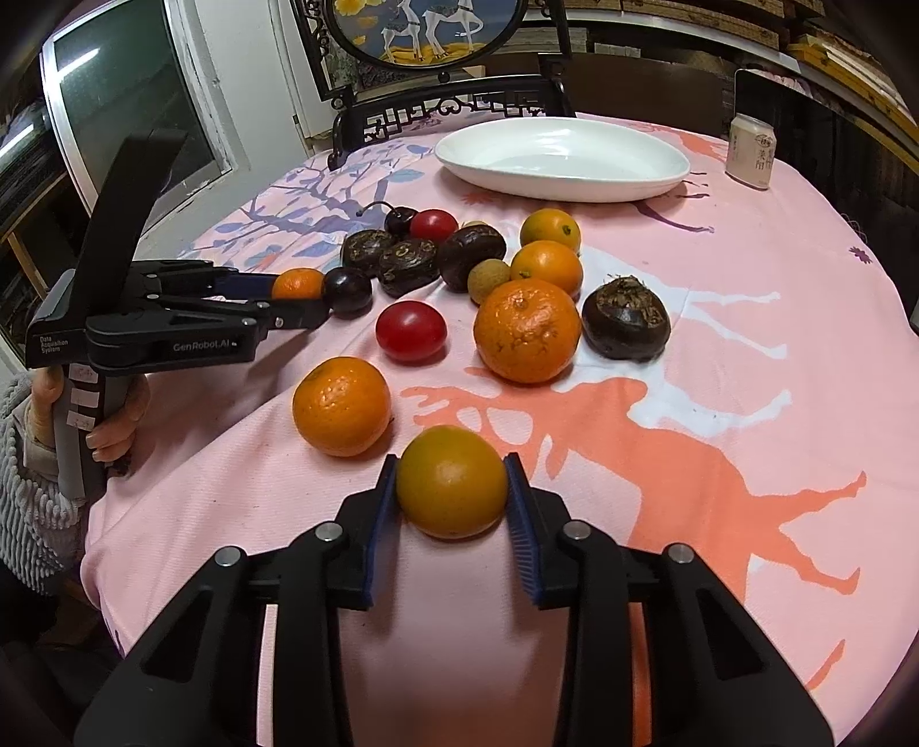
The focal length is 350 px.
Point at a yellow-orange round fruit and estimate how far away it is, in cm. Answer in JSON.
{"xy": [452, 481], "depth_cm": 9.8}
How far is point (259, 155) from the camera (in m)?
1.039
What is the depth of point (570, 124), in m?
0.351
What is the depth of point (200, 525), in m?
0.114
